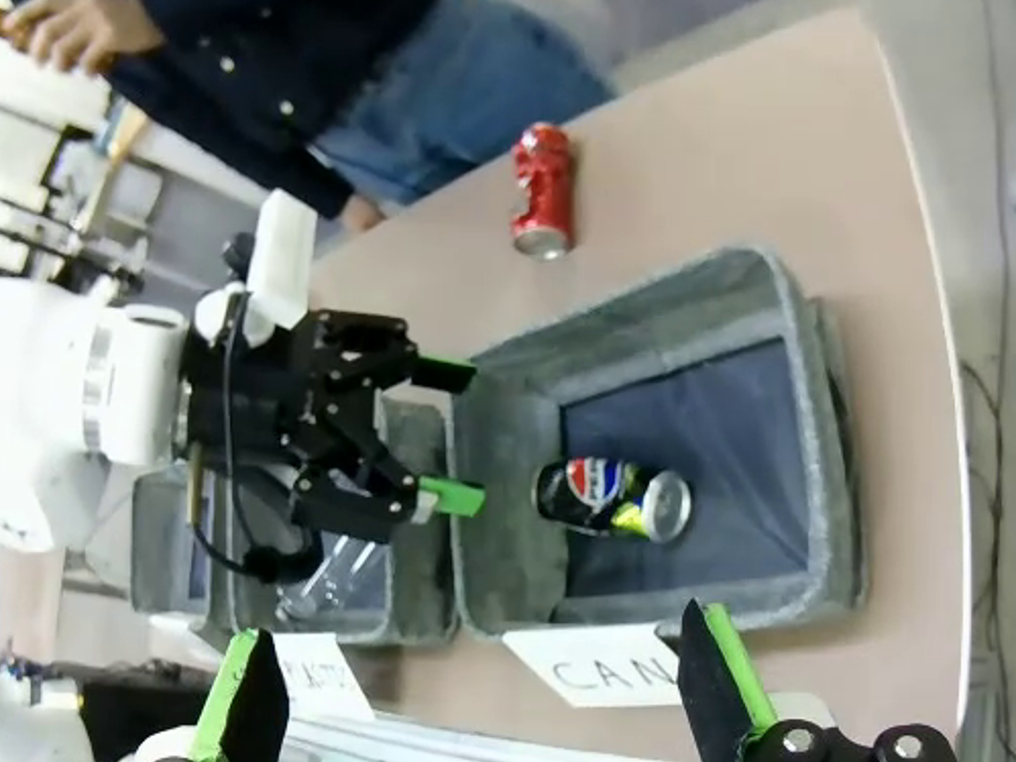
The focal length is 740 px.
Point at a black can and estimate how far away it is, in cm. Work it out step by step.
Pixel: (601, 498)
Edges: (608, 534), (617, 461)
Span in the image = sqrt((617 - 608)^2 + (534 - 461)^2) = 74 px
Physical span: about 5.3 cm
Depth = focal length * physical span / span in the image = 740 * 5.3 / 74 = 53.0 cm
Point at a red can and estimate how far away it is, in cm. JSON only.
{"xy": [542, 153], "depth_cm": 67.0}
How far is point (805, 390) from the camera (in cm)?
37.8
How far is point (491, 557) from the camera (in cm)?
57.9
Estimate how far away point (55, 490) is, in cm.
36.4
